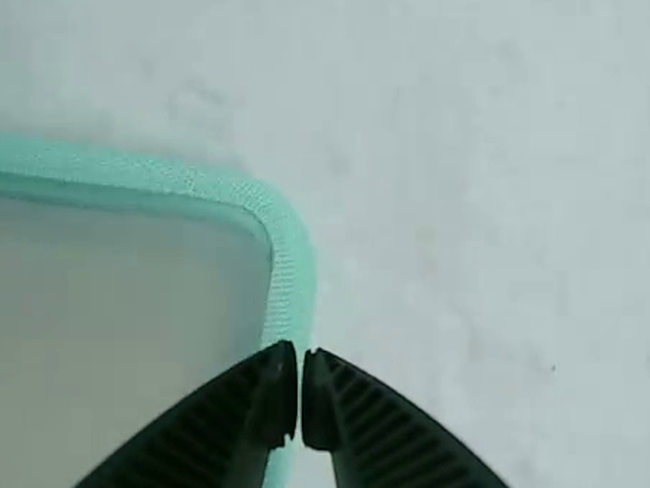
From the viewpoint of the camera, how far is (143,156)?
0.183 metres

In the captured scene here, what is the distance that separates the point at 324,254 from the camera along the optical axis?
18.1cm

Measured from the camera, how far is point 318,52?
7.22 inches

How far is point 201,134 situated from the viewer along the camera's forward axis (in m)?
0.183

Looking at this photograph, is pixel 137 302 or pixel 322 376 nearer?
pixel 322 376

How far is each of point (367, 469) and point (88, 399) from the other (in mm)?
114

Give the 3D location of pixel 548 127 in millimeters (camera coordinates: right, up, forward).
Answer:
(62, 32, 182)

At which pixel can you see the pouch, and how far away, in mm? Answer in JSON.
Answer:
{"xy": [286, 263], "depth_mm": 182}

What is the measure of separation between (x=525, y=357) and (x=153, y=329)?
105mm

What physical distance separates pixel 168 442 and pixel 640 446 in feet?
0.463

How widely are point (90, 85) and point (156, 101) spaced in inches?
0.74

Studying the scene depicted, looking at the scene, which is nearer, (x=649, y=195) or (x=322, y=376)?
(x=322, y=376)

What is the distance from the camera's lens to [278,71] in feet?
0.601

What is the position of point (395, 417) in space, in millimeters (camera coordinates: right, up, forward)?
(12, -29, 108)

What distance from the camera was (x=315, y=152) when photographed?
182 mm

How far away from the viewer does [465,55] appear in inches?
7.22

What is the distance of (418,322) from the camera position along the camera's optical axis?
0.180m
